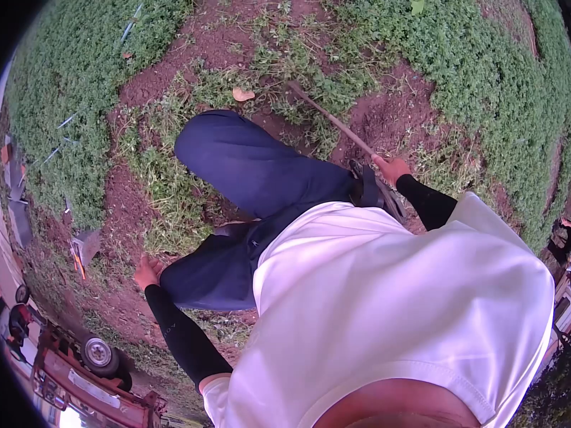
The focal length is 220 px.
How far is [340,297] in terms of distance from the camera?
20.3 cm

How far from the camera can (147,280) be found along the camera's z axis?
1.523ft

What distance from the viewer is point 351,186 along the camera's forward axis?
0.452 metres

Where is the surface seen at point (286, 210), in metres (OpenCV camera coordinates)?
(0.002, -0.007, 0.413)

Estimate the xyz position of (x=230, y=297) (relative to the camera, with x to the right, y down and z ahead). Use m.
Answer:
(-0.139, 0.201, 0.498)

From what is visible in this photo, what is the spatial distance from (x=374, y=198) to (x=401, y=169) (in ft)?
0.761

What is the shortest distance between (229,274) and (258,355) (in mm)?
318

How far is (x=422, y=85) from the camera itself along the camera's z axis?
0.683 meters

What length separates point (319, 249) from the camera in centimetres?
30.5

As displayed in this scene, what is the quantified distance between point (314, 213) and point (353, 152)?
20.34 inches

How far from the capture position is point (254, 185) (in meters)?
0.408

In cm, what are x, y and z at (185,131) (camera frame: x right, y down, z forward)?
(-19.3, -15.3, 36.4)

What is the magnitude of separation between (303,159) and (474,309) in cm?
37.3

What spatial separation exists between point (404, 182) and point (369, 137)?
0.335 meters

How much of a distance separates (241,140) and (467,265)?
35.6 cm

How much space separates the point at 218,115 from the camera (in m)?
0.362

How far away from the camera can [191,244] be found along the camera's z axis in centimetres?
89.9

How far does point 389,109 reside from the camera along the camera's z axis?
71.9 cm
